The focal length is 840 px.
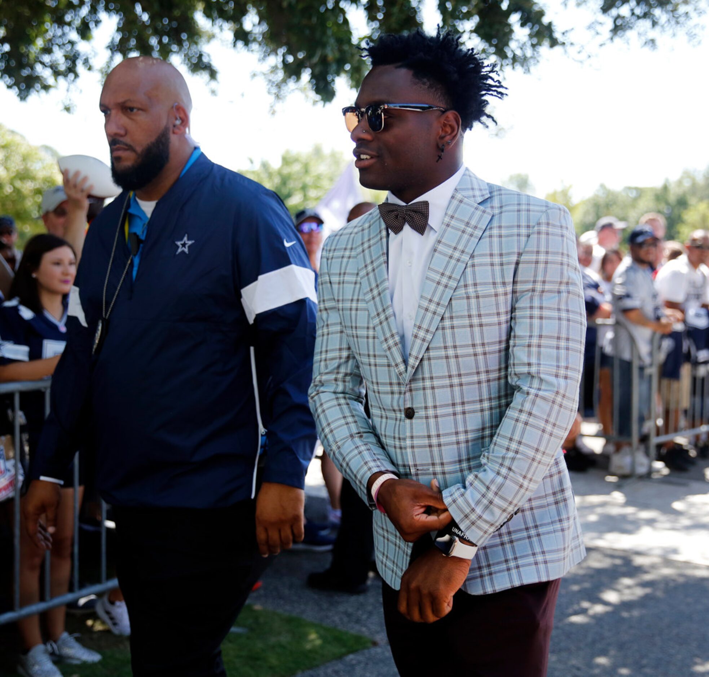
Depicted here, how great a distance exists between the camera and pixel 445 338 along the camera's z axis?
6.70ft

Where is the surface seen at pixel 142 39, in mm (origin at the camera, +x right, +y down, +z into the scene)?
(-2172, -3067, 8602)

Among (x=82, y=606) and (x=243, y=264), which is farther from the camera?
(x=82, y=606)

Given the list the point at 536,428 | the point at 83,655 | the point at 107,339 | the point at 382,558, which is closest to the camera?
the point at 536,428

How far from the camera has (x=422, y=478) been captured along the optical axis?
2094mm

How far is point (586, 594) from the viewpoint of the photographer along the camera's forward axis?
5066mm

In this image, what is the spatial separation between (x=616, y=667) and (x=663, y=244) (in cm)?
653

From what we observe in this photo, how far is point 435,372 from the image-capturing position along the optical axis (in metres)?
2.05

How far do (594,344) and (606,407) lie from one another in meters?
0.70

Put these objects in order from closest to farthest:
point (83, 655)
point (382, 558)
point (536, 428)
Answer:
point (536, 428) < point (382, 558) < point (83, 655)

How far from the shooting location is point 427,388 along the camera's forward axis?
2.06 meters

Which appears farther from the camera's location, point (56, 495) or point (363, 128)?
point (56, 495)

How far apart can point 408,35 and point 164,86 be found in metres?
0.95

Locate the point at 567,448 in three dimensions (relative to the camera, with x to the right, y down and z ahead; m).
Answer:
(2.24, 1.16, 8.81)

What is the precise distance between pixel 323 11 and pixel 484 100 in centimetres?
515

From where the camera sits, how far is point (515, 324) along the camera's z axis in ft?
6.57

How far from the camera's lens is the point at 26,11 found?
8.41 meters

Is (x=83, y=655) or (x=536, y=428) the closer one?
(x=536, y=428)

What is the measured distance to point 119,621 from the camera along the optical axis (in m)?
4.51

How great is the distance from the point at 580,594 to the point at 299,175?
163 ft

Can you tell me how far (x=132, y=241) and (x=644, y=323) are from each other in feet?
21.2

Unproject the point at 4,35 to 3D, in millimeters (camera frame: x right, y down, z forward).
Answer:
(-3615, -3123, 8656)

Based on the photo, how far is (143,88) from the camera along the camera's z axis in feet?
8.91
